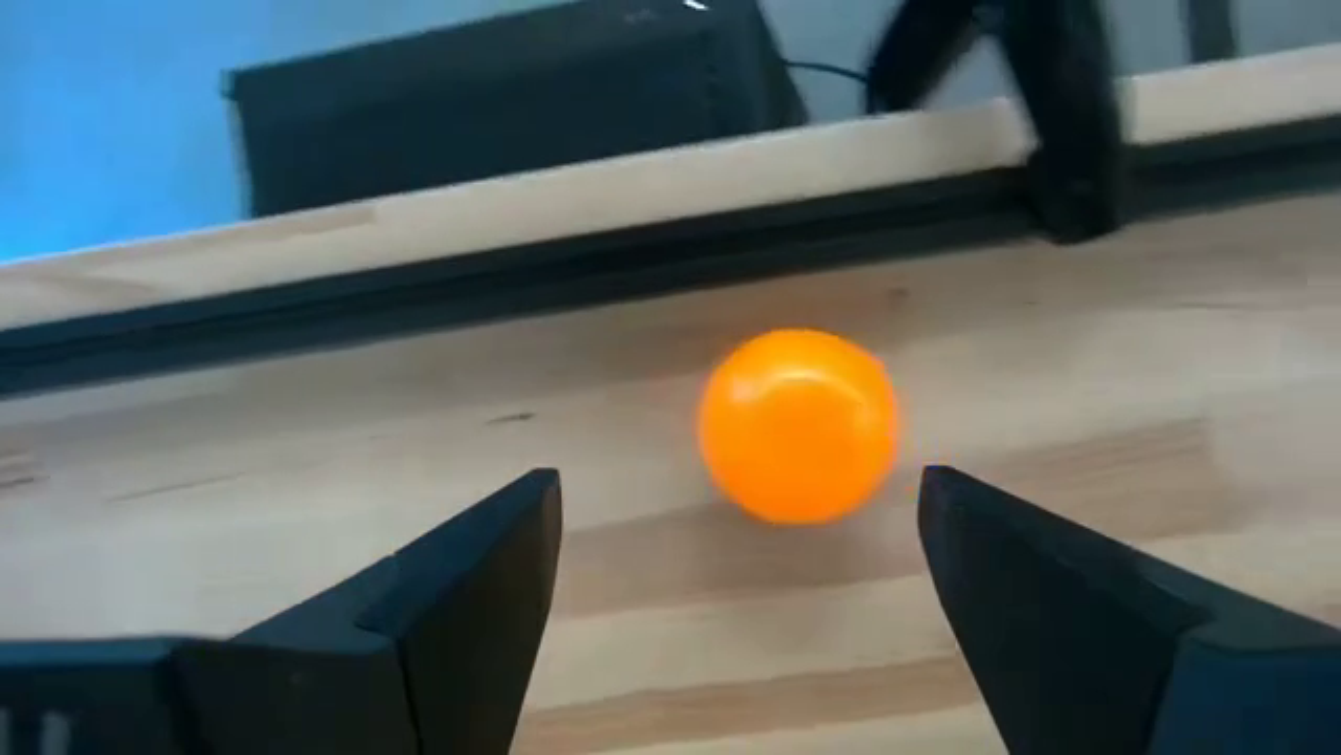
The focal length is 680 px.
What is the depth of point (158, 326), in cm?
21.7
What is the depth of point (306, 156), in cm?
20.7
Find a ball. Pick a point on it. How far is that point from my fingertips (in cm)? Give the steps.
Where the fingertips would meet: pixel (746, 499), depth ~ 10.9 cm
Ball: pixel (799, 426), depth ~ 16.5 cm
Ahead = object depth - fingertip depth = 16.5 - 10.9 = 5.6 cm
Right of the fingertips ~ 1.8 cm
Down from the fingertips ~ -0.8 cm
Distance = sqrt(ahead**2 + right**2 + down**2) = sqrt(5.6**2 + 1.8**2 + (-0.8)**2) = 5.9 cm
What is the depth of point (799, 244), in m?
0.198
